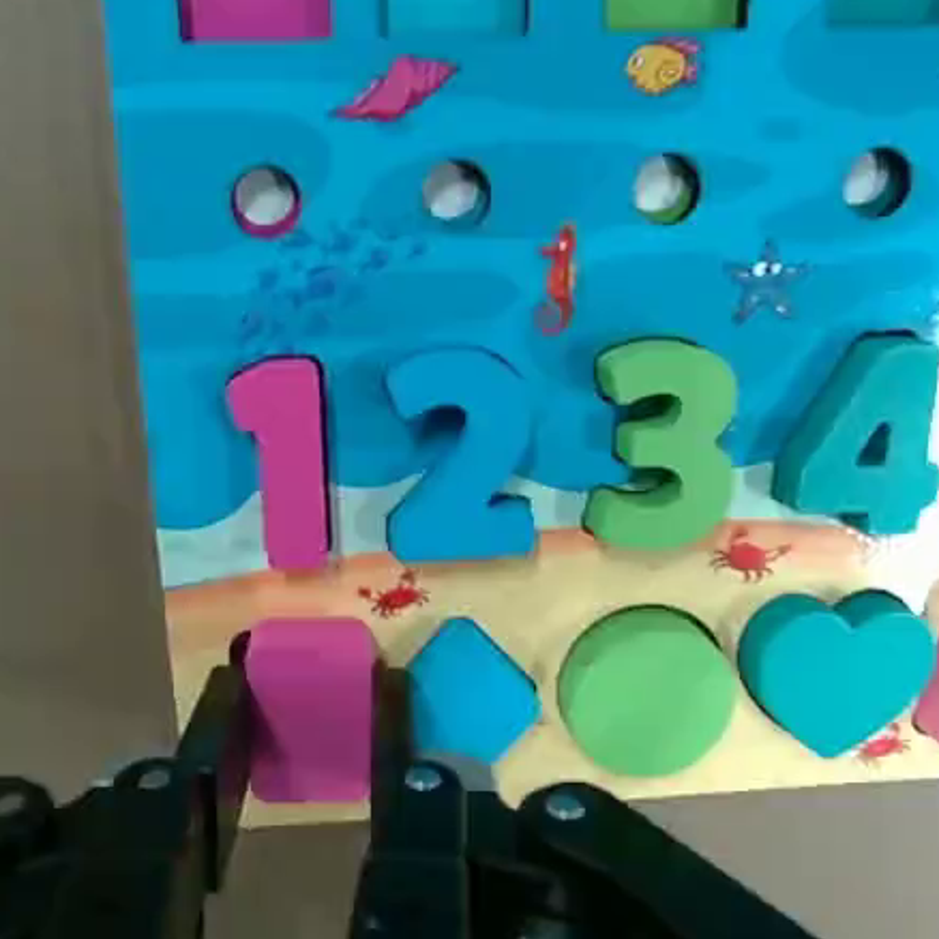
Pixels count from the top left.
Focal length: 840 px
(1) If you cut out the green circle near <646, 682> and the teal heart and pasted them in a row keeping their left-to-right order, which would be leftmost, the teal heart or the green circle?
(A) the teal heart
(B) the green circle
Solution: (B) the green circle
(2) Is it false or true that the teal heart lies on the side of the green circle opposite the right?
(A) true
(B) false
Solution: (B) false
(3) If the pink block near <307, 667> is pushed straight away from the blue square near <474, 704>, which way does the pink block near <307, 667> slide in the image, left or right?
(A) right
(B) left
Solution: (B) left
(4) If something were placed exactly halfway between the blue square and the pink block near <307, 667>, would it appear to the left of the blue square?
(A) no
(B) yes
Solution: (B) yes
